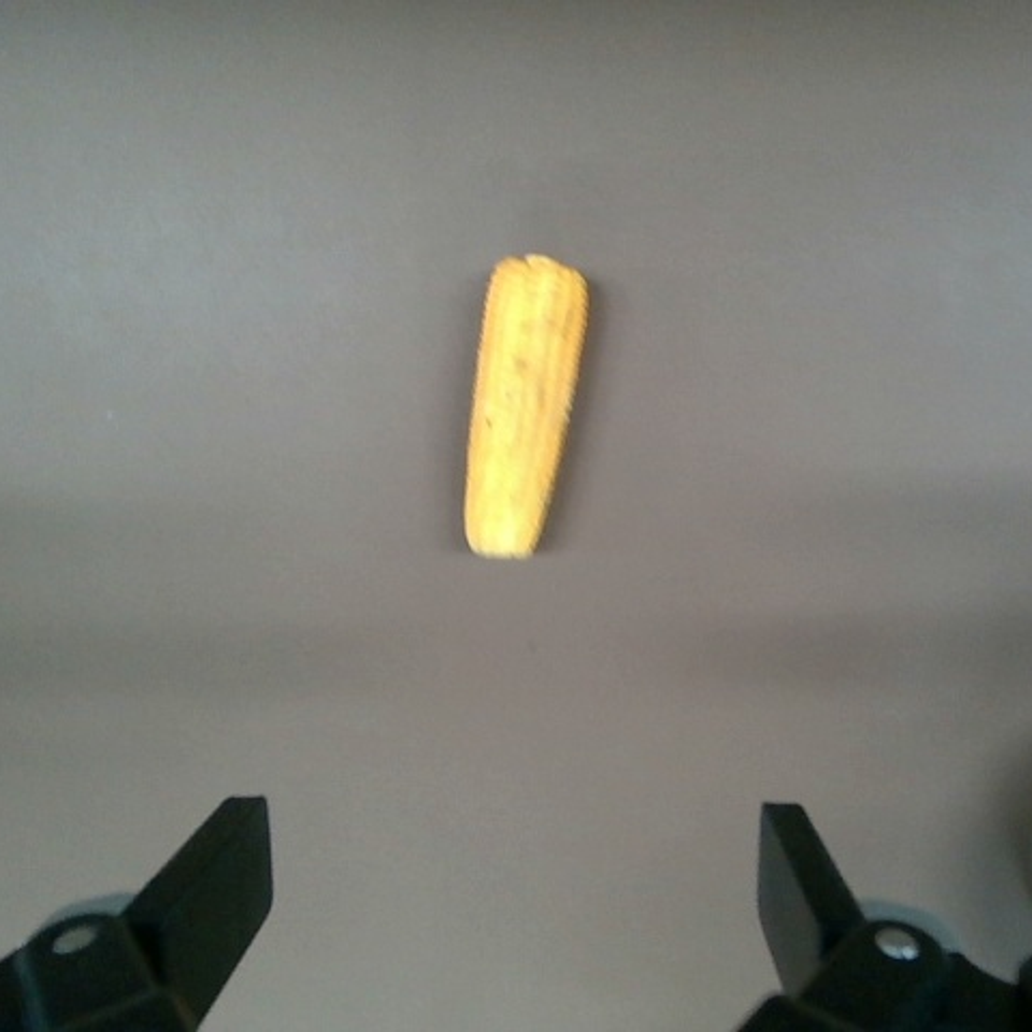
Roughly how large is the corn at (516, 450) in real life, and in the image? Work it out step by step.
Actual span ≈ 15.4 cm
Opposite edges: (501, 556), (544, 256)
Span in the image = √((544 - 501)² + (556 - 256)²) = 303 px
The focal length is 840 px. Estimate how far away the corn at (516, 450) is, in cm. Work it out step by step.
Depth = focal length · actual span / span in the image = 840 · 15.4 / 303 = 42.7 cm
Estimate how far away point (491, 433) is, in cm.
42.2
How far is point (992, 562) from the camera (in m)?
0.469
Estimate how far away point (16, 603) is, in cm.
49.6
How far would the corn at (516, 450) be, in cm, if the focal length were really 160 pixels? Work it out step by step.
Depth = focal length · actual span / span in the image = 160 · 15.4 / 303 = 8.1 cm
